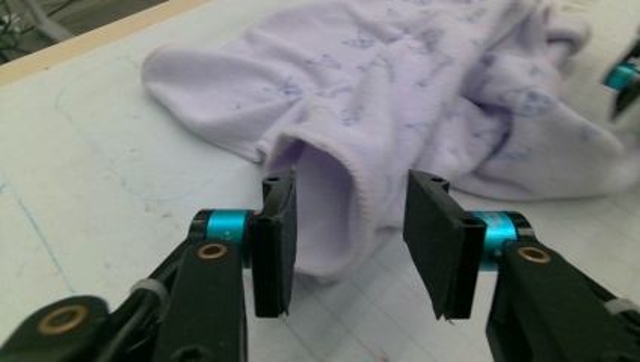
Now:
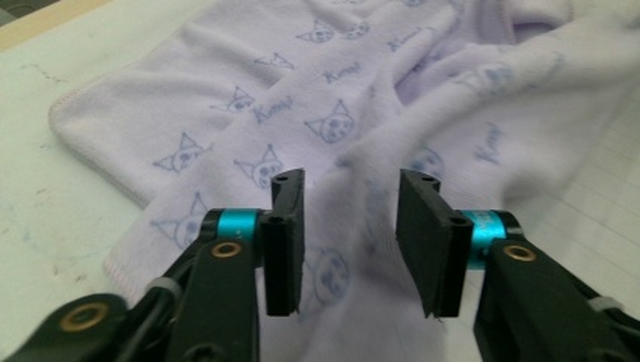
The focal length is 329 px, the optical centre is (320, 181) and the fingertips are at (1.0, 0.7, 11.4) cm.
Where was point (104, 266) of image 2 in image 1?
[186, 208]
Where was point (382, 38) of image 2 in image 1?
[419, 47]
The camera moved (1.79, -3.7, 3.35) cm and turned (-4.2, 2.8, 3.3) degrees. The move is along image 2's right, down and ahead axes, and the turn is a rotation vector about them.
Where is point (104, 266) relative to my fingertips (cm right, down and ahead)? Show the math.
Match in image 1: (186, 208)
Lens distortion: small
Corrected for the turn = (186, 208) rotated by (4.2, -2.8, -3.3) degrees = (169, 192)
Disparity in y = 192 - 266 = -74 px
Pixels from centre = 192 - 181 = 11 px
Depth = (focal length * move down - pixels from centre * move ahead) / disparity = (329 * (-3.7) - 11 * 3.35) / (-74) = (-1217.3 - 36.85) / (-74) = -1254.15 / (-74) = 16.9 cm
Right of the camera ~ -11.2 cm
Down from the camera ~ 4.5 cm
From the fingertips = (right, down, depth) - fingertips = (-11.2, 4.5, 16.9) - (1.0, 0.7, 11.4) = (-12.2, 3.8, 5.5) cm
Is that point where the fingertips would close? no
